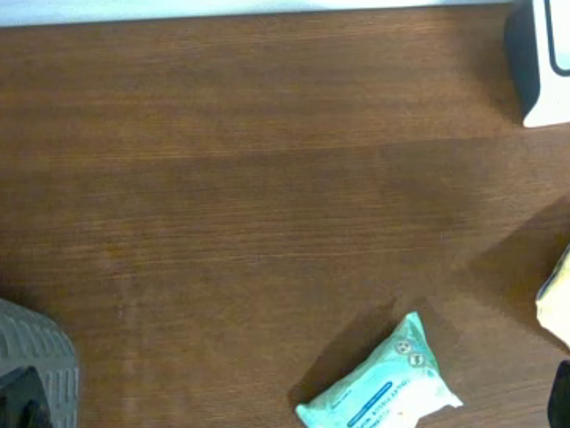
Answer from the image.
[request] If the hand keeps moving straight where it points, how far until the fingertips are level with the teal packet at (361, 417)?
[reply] 22.9 centimetres
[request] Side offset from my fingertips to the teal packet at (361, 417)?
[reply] 4.7 centimetres to the right
